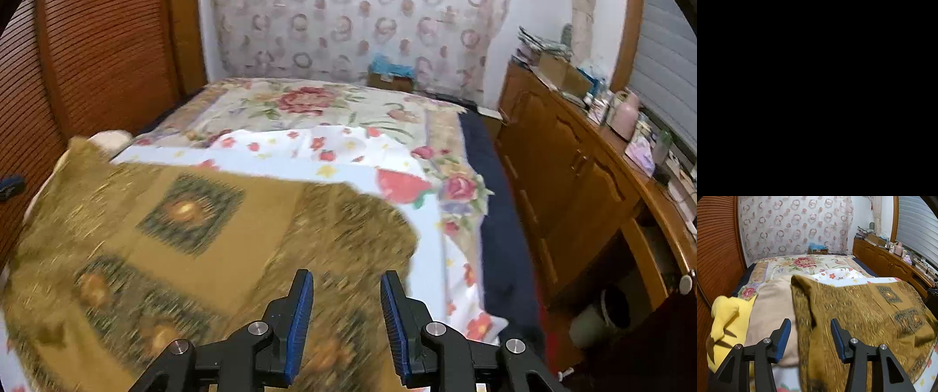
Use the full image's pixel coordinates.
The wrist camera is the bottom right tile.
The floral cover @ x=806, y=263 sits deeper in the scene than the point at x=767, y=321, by 926 mm.
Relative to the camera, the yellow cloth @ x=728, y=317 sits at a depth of 263 mm.
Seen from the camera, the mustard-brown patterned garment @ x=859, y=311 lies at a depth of 223 mm.
